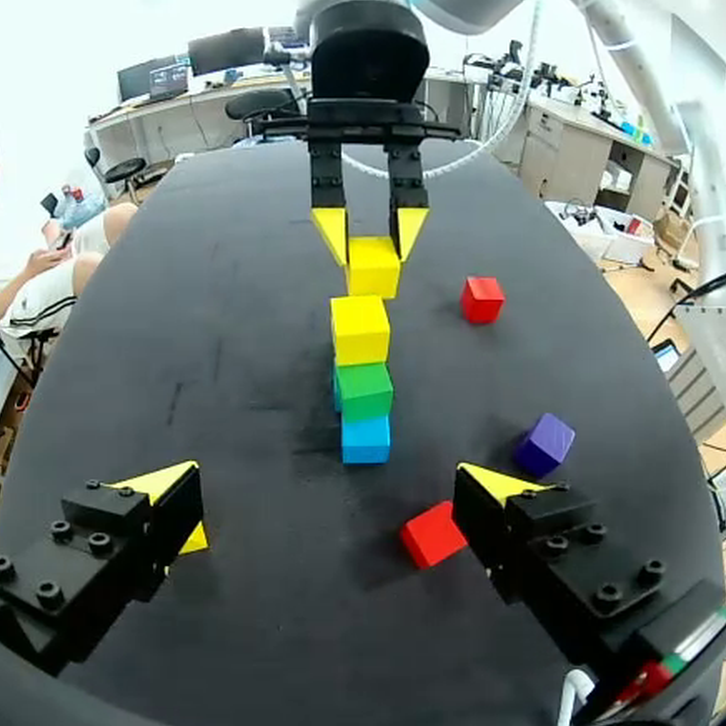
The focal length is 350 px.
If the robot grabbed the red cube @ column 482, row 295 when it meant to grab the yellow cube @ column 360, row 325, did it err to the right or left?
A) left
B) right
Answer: B
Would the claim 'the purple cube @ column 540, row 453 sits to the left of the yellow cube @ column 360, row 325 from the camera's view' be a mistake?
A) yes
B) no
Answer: A
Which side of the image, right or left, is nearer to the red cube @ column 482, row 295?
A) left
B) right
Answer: B
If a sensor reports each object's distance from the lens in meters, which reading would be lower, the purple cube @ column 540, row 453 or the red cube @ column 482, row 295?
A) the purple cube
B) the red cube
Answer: A
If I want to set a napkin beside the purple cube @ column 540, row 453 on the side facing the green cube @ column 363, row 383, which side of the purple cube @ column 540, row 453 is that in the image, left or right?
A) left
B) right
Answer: A
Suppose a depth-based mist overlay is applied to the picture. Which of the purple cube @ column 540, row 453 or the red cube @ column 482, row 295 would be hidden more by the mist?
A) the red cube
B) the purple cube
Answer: A
